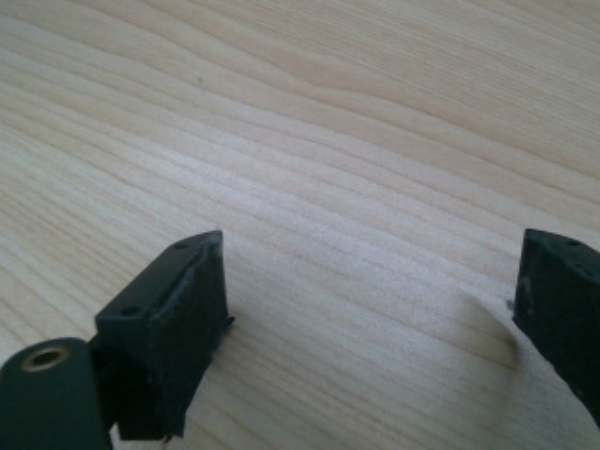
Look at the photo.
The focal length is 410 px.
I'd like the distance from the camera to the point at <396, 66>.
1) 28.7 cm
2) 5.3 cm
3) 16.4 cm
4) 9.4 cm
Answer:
3
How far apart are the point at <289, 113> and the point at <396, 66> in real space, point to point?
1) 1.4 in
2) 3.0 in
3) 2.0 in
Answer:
3
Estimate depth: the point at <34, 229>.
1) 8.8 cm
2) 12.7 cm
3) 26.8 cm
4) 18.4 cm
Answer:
2
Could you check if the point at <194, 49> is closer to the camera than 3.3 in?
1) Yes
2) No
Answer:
2
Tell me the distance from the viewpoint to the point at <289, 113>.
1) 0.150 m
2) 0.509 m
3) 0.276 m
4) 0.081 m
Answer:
1
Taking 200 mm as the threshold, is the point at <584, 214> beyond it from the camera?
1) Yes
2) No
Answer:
2
